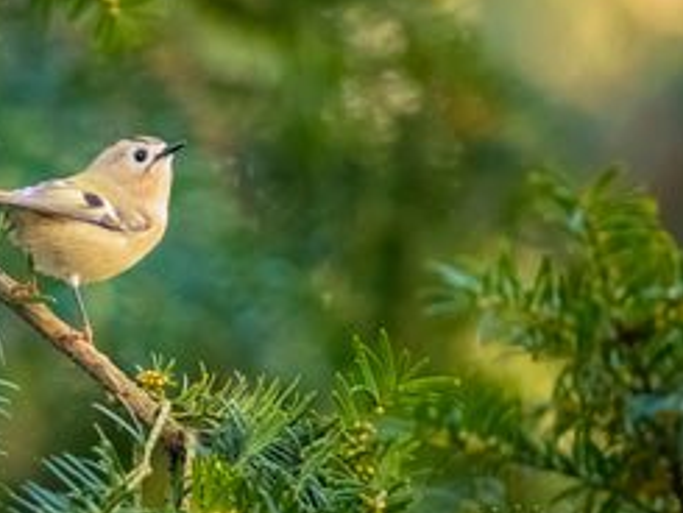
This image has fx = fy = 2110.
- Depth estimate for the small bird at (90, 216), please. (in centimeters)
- 71.6 centimeters
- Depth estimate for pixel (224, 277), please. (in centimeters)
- 86.2 centimeters
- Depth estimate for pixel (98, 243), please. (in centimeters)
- 71.2 centimeters
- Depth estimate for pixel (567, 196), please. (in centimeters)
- 47.3 centimeters
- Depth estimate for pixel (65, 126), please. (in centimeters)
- 89.2 centimeters
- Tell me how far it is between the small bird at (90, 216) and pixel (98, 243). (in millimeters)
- 10 millimeters
